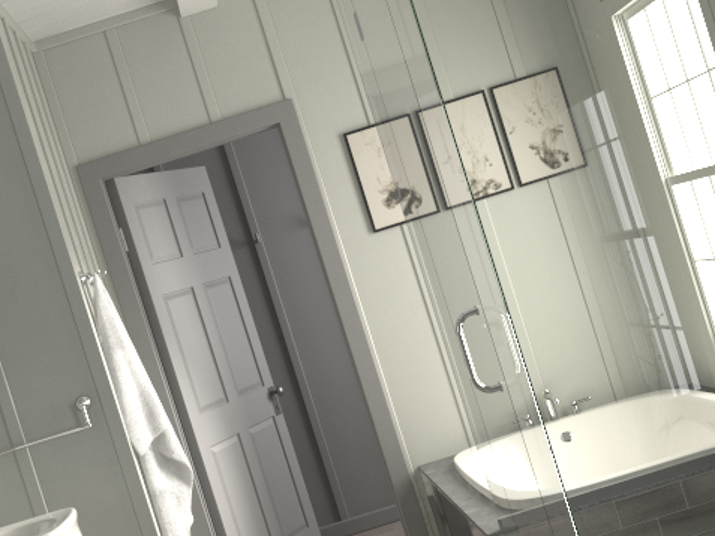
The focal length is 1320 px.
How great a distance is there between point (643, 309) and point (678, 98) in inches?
19.1

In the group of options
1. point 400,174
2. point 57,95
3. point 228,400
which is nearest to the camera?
point 400,174

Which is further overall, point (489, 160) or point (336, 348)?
point (336, 348)

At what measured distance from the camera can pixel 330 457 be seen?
721 centimetres

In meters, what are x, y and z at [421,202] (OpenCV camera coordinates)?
(0.18, -0.18, 3.82)

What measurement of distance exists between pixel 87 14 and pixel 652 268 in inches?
131

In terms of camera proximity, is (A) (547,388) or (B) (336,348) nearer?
(A) (547,388)

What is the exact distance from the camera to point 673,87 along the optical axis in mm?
3111

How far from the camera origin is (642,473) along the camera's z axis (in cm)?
309

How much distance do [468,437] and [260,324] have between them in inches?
65.8

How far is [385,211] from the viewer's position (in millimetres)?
5935

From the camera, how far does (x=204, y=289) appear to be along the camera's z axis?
631cm

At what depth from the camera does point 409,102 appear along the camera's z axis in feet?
11.5

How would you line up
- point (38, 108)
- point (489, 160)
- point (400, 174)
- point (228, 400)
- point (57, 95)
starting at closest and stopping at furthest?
point (489, 160) < point (400, 174) < point (38, 108) < point (57, 95) < point (228, 400)

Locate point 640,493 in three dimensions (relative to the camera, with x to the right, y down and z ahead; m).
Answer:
(0.64, 0.52, 3.09)

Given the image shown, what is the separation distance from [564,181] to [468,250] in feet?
1.12

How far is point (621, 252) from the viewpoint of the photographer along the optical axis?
3.09 m

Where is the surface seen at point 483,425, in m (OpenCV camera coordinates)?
(0.37, 0.47, 3.98)

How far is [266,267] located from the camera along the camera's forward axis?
23.6 ft

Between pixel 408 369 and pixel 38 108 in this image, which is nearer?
pixel 38 108

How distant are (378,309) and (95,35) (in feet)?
5.76

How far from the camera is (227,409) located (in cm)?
618

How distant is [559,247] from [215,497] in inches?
126
